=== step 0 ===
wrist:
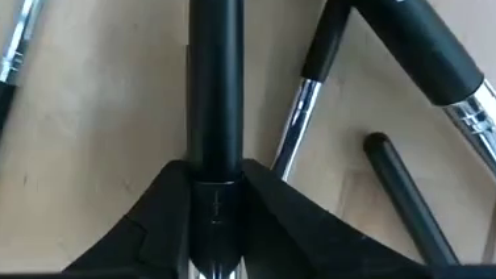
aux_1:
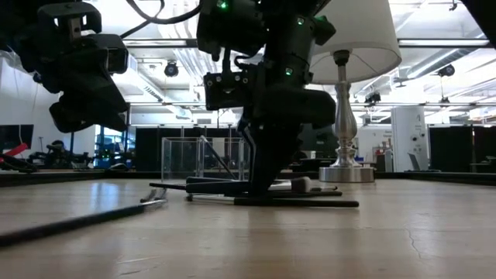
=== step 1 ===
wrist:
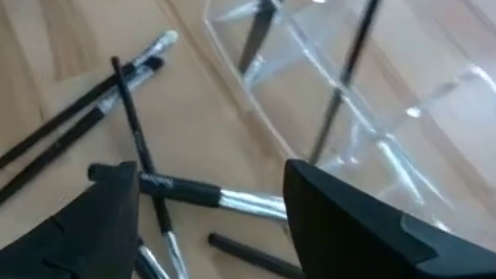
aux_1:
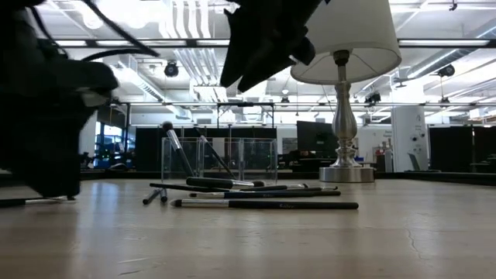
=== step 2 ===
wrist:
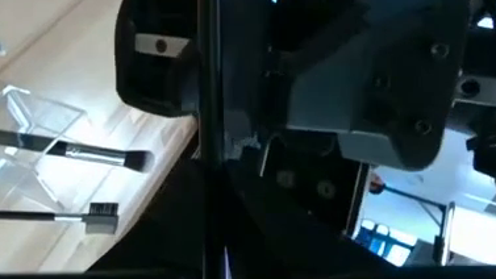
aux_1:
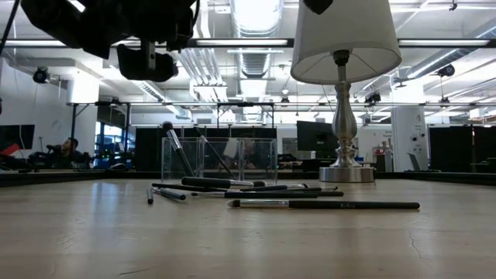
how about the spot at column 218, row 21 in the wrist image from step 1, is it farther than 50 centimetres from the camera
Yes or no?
no
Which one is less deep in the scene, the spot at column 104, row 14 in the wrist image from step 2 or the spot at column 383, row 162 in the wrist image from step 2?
the spot at column 383, row 162 in the wrist image from step 2
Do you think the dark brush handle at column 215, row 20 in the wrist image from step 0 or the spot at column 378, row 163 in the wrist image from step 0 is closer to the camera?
the dark brush handle at column 215, row 20 in the wrist image from step 0
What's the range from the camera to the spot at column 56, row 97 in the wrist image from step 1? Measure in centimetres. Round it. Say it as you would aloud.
twenty-three centimetres
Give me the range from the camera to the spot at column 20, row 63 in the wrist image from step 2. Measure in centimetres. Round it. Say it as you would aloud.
thirty-two centimetres
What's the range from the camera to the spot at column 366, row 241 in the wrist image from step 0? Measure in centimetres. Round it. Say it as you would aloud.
seven centimetres
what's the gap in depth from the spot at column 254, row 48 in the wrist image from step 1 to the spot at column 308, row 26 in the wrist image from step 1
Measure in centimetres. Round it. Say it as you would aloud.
four centimetres
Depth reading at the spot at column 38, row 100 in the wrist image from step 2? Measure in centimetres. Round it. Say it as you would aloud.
thirty-five centimetres
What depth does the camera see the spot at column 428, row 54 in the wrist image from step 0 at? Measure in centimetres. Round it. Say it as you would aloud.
ten centimetres
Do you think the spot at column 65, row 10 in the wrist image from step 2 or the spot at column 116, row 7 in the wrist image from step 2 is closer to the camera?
the spot at column 65, row 10 in the wrist image from step 2
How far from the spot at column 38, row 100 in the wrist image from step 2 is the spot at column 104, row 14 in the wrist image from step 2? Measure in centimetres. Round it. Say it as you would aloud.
eleven centimetres
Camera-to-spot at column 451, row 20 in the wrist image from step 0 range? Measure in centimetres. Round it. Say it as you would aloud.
twelve centimetres
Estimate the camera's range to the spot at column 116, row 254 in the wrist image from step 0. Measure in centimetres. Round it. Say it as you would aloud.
six centimetres
